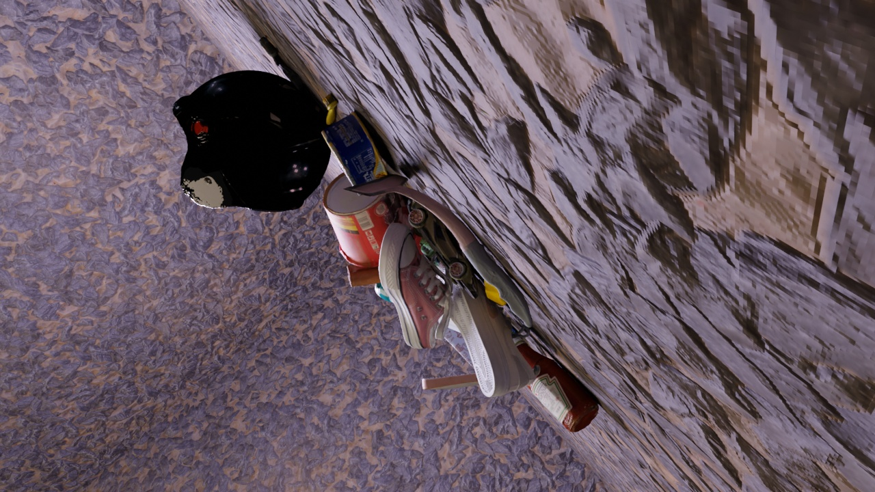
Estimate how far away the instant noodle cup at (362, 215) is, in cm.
98.1
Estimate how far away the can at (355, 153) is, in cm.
81.6
